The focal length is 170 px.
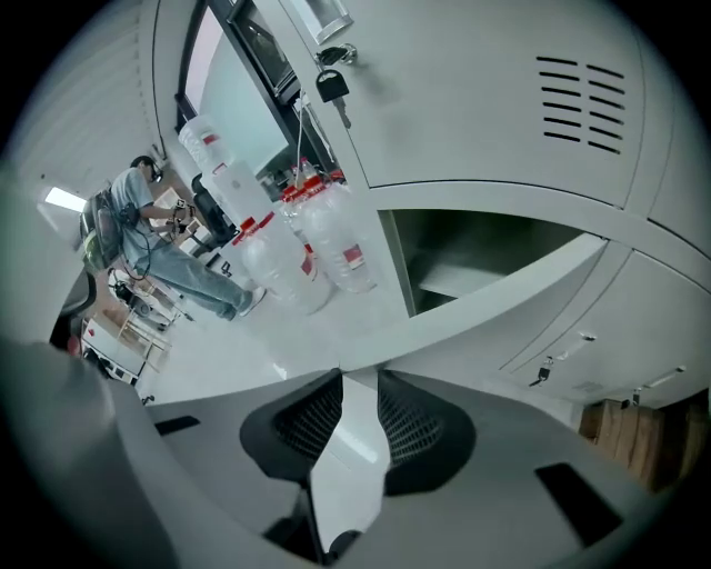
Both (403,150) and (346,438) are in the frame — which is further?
(346,438)

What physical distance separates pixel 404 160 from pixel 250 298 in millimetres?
1392

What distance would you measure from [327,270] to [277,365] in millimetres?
541

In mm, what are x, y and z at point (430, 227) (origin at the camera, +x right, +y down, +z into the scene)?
(229, -183, 487)

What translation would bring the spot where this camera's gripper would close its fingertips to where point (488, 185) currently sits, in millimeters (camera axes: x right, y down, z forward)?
(121, -141, 6)

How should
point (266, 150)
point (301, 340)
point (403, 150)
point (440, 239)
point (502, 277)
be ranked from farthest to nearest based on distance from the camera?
point (266, 150) → point (301, 340) → point (440, 239) → point (502, 277) → point (403, 150)

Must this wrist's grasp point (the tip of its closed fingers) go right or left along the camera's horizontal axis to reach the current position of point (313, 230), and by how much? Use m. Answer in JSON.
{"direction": "left", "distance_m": 0.158}

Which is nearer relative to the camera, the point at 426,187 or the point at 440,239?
the point at 426,187

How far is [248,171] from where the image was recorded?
0.972 m

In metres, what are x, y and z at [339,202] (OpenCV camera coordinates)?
(-0.059, -0.277, 0.527)

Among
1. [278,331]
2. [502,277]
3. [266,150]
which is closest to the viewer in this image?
[502,277]

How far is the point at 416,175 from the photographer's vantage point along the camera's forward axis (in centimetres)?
14.6

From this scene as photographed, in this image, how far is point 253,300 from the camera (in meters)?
1.214

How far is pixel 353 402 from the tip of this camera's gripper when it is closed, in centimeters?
55.2

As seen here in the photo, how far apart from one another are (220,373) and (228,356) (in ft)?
0.447

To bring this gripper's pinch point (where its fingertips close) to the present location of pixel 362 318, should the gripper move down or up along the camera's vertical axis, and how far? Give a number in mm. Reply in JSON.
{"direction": "down", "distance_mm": 91}

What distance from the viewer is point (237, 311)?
1.265 m

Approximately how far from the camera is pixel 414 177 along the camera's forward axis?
14.8 centimetres

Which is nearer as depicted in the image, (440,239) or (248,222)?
(440,239)

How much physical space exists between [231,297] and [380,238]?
4.162 feet

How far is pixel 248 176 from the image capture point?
984 mm

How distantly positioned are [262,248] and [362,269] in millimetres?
418

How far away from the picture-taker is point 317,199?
0.560 meters

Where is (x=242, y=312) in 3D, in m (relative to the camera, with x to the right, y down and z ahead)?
(-0.909, 0.214, 1.184)

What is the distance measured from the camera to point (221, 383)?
828 millimetres

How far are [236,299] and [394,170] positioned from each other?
1.355 meters

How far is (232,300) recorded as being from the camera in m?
1.087
